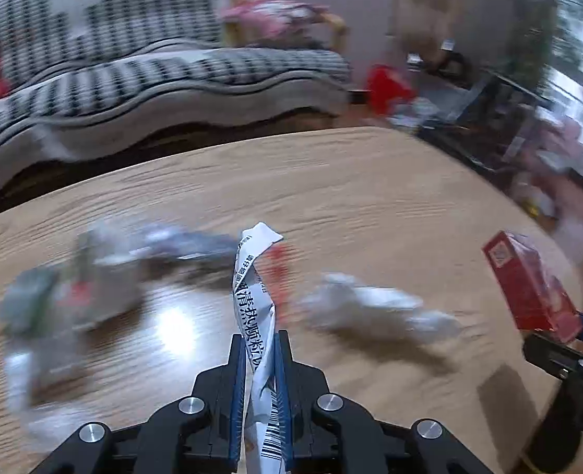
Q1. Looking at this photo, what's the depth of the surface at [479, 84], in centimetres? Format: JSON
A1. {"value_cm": 127.1}

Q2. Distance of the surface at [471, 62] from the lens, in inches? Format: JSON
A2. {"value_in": 81.2}

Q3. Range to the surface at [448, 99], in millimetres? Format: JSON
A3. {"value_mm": 2155}

